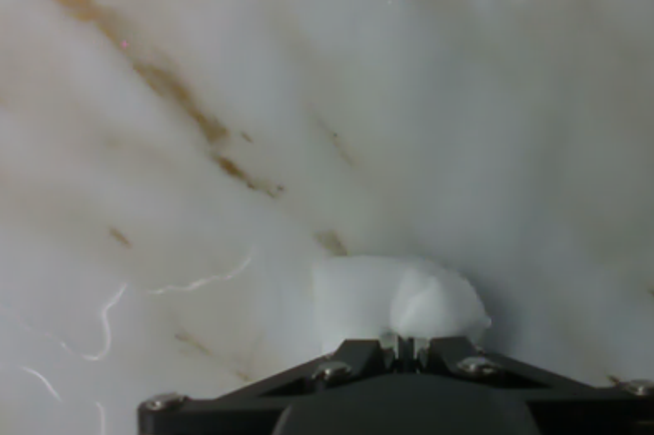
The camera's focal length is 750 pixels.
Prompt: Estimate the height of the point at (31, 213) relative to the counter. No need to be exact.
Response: 0 centimetres.

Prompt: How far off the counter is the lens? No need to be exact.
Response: 27 centimetres.

